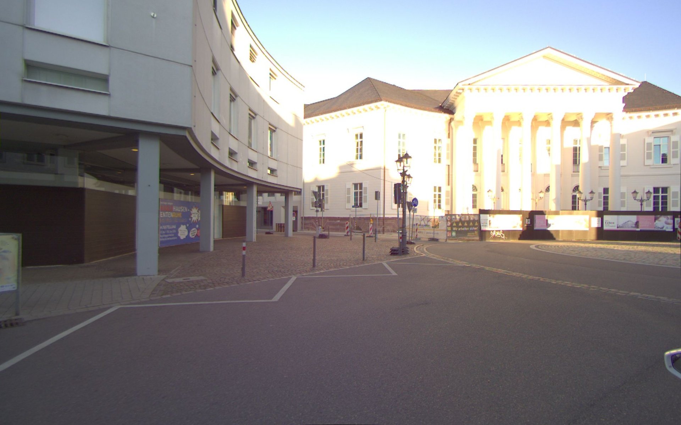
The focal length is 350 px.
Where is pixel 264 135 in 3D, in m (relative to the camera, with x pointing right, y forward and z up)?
(-5.00, 22.09, 4.83)

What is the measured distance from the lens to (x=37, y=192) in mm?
9739

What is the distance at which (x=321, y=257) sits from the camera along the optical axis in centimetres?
1288

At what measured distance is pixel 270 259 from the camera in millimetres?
12235

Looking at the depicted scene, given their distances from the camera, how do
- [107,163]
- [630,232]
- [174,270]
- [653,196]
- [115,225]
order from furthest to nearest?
1. [653,196]
2. [630,232]
3. [107,163]
4. [115,225]
5. [174,270]

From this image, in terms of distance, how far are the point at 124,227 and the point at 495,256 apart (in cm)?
1403

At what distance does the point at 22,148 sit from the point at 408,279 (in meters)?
12.5

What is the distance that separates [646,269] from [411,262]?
662cm

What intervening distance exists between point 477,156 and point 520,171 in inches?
202

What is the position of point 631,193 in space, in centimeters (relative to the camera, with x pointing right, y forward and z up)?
(2657, 3218, 190)

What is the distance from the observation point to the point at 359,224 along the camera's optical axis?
3762 cm

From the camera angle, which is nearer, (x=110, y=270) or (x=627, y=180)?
(x=110, y=270)

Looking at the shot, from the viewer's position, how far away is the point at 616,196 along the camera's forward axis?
39.4m

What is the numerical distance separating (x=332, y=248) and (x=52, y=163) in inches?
435

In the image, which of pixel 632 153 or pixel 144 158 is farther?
pixel 632 153

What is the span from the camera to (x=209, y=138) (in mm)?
14425

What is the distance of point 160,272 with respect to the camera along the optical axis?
9.06m

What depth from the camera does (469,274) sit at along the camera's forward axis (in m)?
9.03

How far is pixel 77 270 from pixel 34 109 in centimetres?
385

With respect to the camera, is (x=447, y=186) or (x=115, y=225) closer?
(x=115, y=225)

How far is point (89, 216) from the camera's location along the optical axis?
10.7 m

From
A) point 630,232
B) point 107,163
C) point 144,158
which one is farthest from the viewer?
point 630,232

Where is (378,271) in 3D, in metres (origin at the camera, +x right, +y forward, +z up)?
(0.98, 9.57, -1.50)
